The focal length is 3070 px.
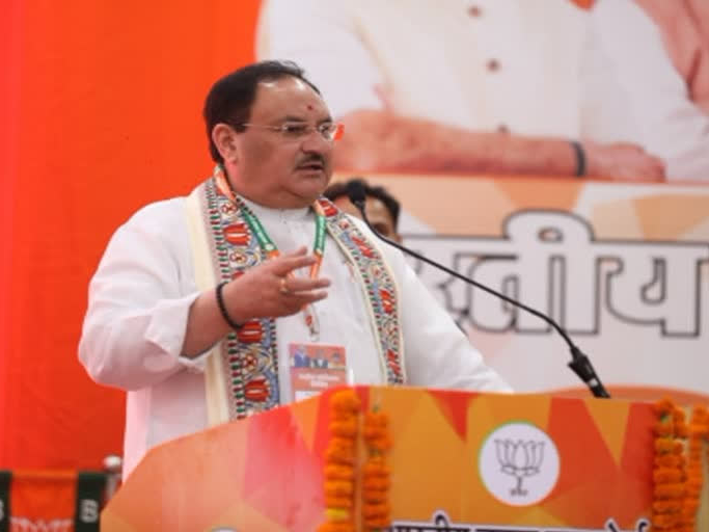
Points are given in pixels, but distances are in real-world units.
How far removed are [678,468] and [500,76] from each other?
19.7 feet

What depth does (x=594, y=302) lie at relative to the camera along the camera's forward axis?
10623 mm

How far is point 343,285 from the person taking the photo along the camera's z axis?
616cm

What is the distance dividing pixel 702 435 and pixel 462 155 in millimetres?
5683

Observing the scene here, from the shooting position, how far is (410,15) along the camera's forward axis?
10.6 m

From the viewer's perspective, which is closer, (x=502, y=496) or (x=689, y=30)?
(x=502, y=496)

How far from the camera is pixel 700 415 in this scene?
502cm

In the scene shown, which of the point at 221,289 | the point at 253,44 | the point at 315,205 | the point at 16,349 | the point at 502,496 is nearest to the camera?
the point at 502,496

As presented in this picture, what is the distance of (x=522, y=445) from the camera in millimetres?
4535

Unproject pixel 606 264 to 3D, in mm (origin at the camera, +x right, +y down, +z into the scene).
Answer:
(877, -5, 10686)

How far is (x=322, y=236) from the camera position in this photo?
243 inches

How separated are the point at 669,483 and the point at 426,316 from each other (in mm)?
1685

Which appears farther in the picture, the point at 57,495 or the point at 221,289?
the point at 57,495

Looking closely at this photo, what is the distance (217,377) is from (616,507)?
1.20 metres

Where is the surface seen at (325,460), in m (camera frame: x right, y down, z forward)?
(-0.04, 0.27, 4.30)

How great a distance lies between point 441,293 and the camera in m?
10.5

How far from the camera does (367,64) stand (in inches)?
417

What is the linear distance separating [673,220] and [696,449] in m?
5.84

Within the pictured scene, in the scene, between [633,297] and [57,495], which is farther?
[633,297]

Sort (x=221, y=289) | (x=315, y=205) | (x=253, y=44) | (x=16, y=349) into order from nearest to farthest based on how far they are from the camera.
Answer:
(x=221, y=289), (x=315, y=205), (x=16, y=349), (x=253, y=44)

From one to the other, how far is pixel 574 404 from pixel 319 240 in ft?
5.13

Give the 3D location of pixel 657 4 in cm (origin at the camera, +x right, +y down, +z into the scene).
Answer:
(108, -93, 1096)

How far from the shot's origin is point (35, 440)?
8.05 metres
